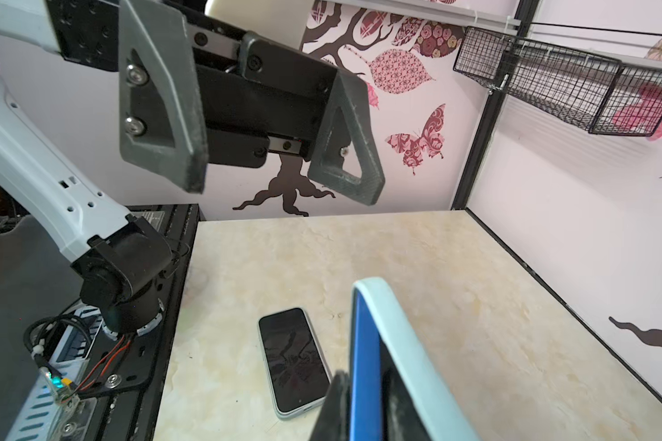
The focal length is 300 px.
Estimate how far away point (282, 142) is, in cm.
19.8
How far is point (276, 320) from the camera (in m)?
0.47
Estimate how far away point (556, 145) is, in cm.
66.9
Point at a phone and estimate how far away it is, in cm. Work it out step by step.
Pixel: (296, 369)
Opposite edges: (280, 311), (307, 410)
Size in the image = √((307 - 280)² + (410 - 311)²) = 103 px
Actual size ≈ 14.7 cm
Depth = focal length × actual size / size in the image = 300 × 14.7 / 103 = 42.8 cm
